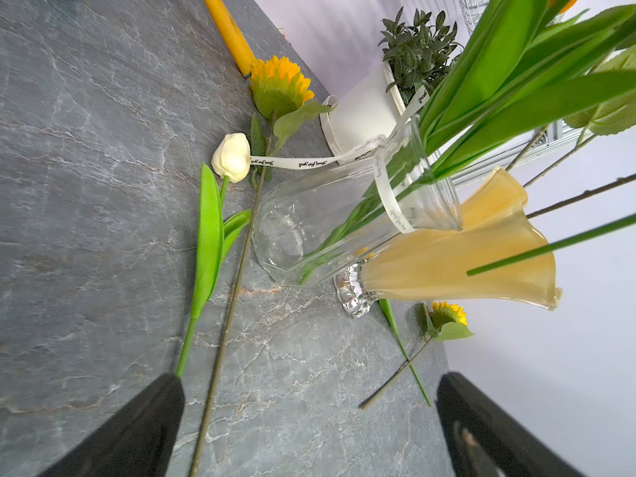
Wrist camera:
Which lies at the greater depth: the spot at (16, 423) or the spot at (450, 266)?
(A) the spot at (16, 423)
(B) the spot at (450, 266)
B
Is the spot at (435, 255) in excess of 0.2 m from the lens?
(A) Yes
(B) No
A
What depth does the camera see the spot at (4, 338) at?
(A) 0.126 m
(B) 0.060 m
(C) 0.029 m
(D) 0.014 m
A
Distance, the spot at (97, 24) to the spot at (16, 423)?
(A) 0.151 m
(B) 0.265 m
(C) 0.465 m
B
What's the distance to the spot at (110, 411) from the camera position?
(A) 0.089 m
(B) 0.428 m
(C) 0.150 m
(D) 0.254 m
C
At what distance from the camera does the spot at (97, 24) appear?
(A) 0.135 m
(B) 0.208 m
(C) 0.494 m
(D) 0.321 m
B
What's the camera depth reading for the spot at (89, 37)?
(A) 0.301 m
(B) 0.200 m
B
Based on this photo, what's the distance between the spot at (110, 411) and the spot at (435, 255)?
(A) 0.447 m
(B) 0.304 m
B
